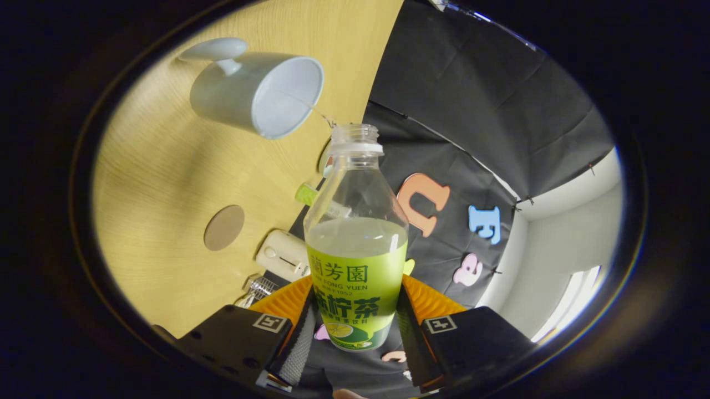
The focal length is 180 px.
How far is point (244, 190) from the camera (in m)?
0.310
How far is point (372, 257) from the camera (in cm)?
8.6
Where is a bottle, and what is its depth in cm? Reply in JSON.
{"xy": [356, 239], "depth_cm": 8.7}
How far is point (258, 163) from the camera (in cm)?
30.8
